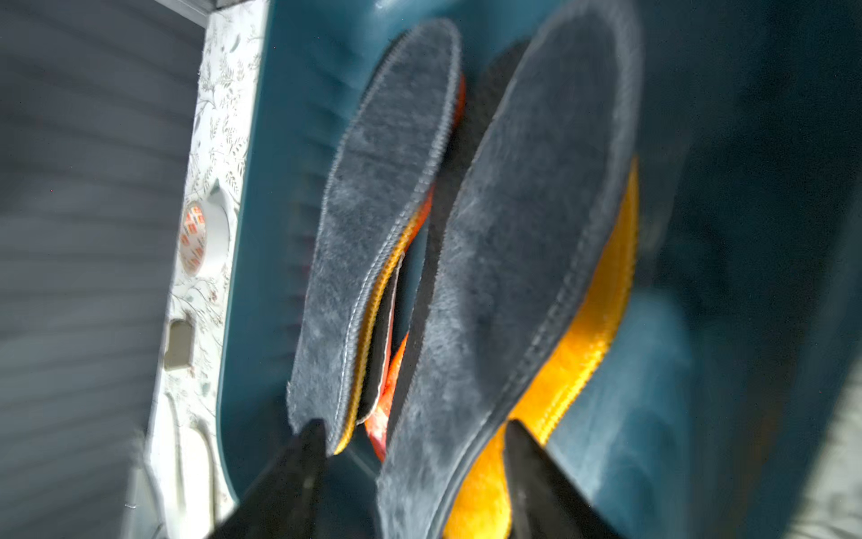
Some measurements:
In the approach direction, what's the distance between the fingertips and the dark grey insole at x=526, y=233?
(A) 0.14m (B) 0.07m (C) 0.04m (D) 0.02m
(C) 0.04m

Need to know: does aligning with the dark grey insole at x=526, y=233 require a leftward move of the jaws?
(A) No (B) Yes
(A) No

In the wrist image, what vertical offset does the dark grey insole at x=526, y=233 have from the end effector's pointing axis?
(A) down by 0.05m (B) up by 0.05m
(B) up by 0.05m

